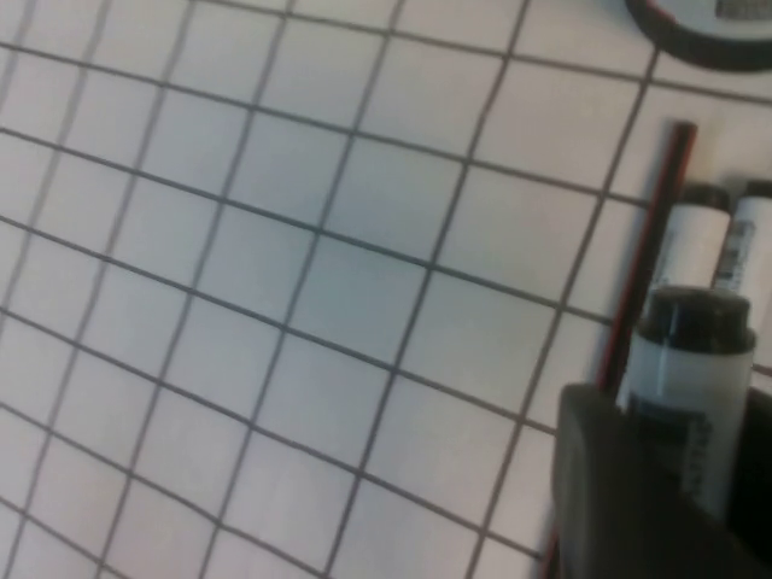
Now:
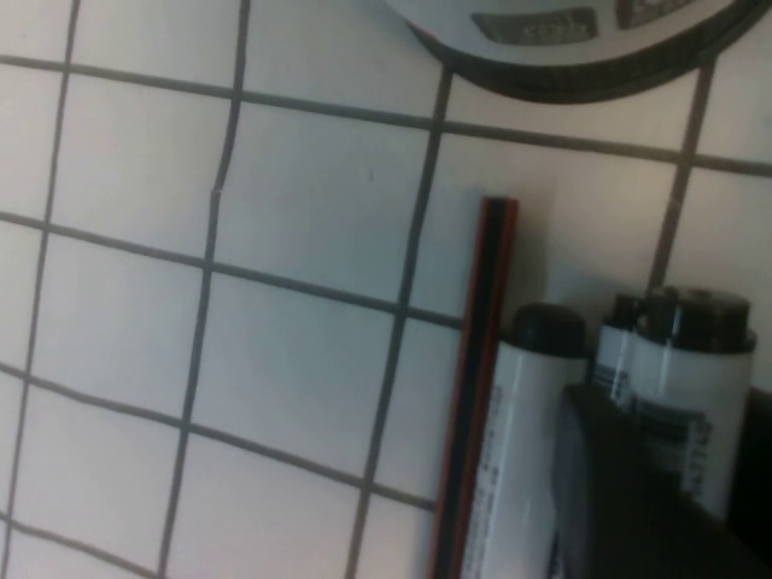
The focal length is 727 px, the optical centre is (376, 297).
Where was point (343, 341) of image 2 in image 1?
[560, 212]
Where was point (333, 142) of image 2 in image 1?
[573, 86]
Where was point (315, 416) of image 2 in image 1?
[533, 259]
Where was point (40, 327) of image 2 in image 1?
[338, 195]
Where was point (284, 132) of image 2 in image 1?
[539, 77]
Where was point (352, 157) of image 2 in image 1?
[585, 95]
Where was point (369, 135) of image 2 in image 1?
[599, 82]
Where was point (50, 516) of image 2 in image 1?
[323, 323]
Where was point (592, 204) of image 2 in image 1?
[744, 132]
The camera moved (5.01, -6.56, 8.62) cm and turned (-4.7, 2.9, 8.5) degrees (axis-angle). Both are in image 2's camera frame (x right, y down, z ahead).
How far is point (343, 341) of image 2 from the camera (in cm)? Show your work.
Same point in image 1: (560, 212)
Lens distortion: small
With the camera's turn undone = (560, 212) rotated by (4.7, -2.9, -8.5) degrees = (505, 129)
Disparity in y = 129 - 341 = -212 px
Pixels from centre = 129 - 297 = -168 px
Depth = (focal length × move down - pixels from centre × move ahead) / disparity = (727 × (-6.56) - (-168) × 8.62) / (-212) = (-4769.12 - (-1448.16)) / (-212) = -3320.96 / (-212) = 15.7 cm
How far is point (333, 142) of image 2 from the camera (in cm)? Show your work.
Same point in image 1: (573, 86)
Lens distortion: small
With the camera's turn undone = (573, 86) rotated by (4.7, -2.9, -8.5) degrees = (501, -2)
Disparity in x = 501 - 333 = 168 px
Pixels from centre = 501 - 376 = 125 px
Depth = (focal length × move right - pixels from centre × move ahead) / disparity = (727 × 5.01 - 125 × 8.62) / 168 = (3642.27 - 1077.5) / 168 = 2564.77 / 168 = 15.3 cm
